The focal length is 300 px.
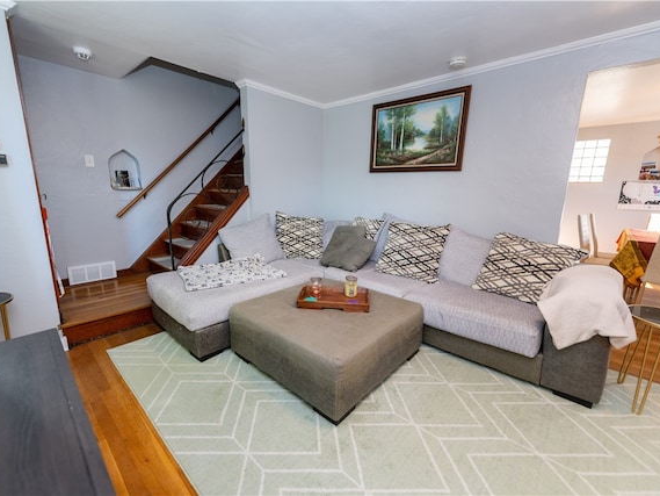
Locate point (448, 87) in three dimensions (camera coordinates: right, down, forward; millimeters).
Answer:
(1156, -1576, 2947)

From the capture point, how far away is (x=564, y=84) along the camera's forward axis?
2.38m

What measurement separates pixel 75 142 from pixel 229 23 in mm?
2315

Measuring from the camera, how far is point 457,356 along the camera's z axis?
2259 mm

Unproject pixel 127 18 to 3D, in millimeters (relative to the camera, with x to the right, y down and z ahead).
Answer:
(-1364, -1540, 1930)

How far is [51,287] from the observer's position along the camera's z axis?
2155 mm

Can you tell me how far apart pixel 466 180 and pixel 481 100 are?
72 centimetres

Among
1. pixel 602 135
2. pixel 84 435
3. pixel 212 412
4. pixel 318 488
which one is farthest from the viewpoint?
pixel 602 135

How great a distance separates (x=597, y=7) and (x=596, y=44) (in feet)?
1.70

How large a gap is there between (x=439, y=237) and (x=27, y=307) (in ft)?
11.0

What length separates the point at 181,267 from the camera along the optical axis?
262 cm

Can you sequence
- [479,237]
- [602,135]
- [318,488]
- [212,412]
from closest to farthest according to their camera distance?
[318,488] → [212,412] → [479,237] → [602,135]

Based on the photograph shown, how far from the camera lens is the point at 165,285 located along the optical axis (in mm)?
2377

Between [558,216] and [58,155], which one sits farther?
[58,155]

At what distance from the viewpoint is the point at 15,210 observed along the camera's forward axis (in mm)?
1936

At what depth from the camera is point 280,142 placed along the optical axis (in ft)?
11.6

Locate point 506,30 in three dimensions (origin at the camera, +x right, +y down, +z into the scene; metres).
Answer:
(1.22, -1.51, 2.10)

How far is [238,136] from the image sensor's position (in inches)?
161

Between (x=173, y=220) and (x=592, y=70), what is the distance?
14.6 ft

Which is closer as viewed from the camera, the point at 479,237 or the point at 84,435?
the point at 84,435

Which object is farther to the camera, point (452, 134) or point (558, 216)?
point (452, 134)

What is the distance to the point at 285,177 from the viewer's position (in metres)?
3.68

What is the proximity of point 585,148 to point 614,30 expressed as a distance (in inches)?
180
